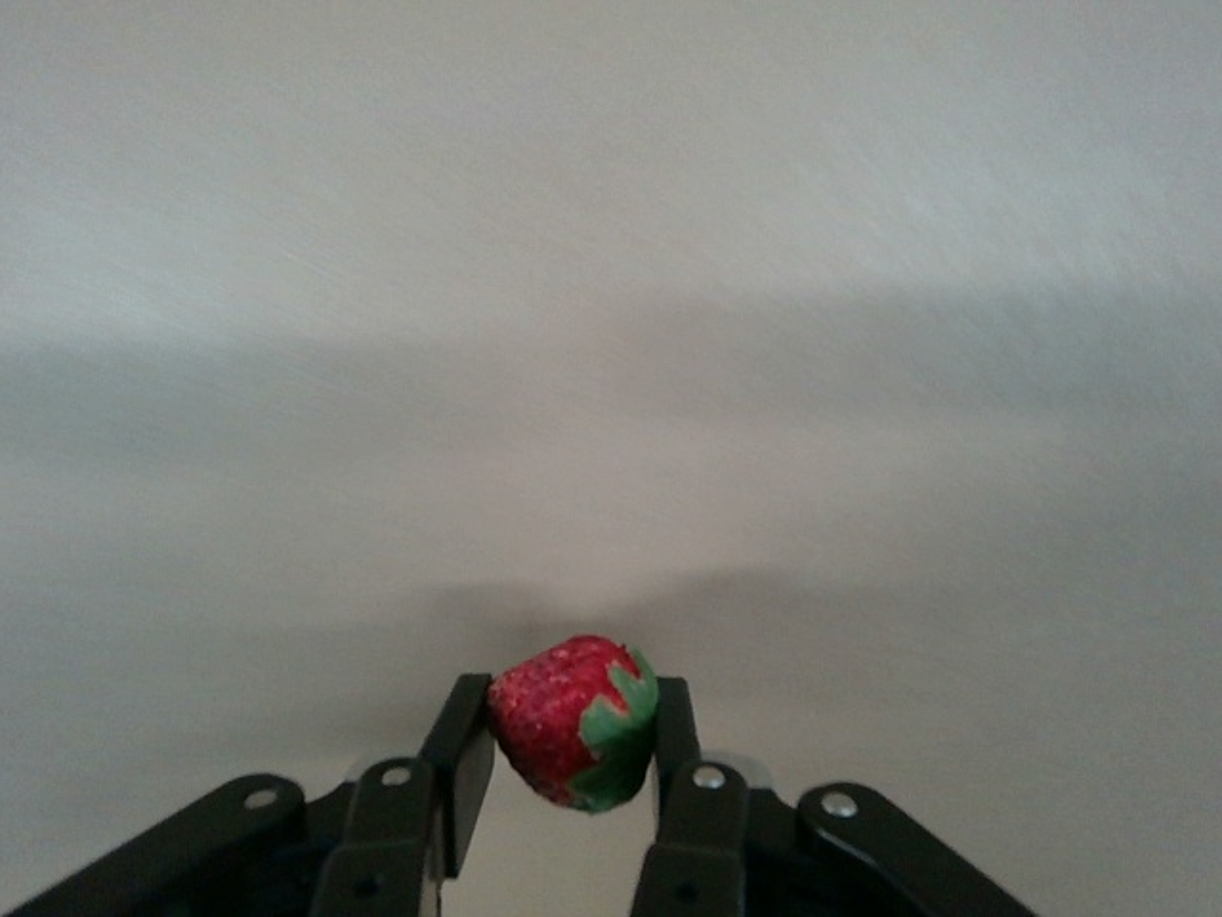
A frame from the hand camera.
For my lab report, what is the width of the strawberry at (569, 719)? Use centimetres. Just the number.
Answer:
3.0
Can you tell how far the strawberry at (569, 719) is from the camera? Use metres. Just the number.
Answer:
0.133
